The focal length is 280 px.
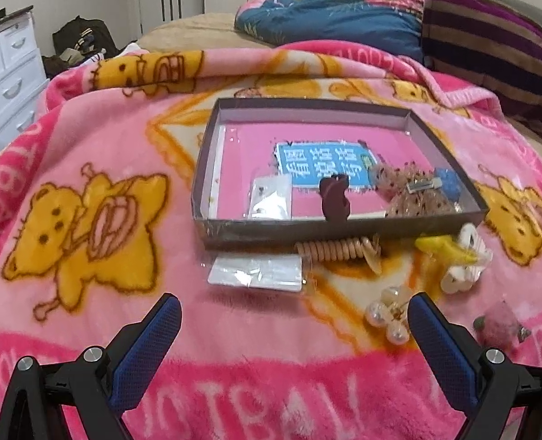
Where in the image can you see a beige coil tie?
[341,249]

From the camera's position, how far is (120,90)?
38.7cm

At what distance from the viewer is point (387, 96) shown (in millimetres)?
481

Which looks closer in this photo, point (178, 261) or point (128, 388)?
point (128, 388)

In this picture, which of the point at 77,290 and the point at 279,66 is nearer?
the point at 77,290

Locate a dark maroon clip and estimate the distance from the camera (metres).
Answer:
[335, 202], 0.199 metres

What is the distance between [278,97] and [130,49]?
29.47 inches

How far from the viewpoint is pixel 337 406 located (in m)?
0.162

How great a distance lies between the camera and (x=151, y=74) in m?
0.407

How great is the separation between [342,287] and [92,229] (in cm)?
25.2

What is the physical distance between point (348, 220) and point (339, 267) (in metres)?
0.045

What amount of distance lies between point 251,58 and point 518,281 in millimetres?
533

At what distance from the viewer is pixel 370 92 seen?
0.484m

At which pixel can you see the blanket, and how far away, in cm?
[67,294], 20.0 cm

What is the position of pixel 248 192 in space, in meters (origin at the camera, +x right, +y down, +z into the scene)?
(-0.023, -0.028, 0.285)

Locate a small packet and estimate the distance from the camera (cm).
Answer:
[269,195], 26.8 cm

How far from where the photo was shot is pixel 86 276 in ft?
0.696

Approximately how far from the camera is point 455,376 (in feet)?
0.201

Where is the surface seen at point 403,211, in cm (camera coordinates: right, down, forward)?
(13.1, -0.9, 25.5)

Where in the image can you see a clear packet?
(256, 271)

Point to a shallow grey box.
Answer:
(220, 145)

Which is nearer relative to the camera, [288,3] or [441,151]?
[441,151]

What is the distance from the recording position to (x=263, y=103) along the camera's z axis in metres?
0.371
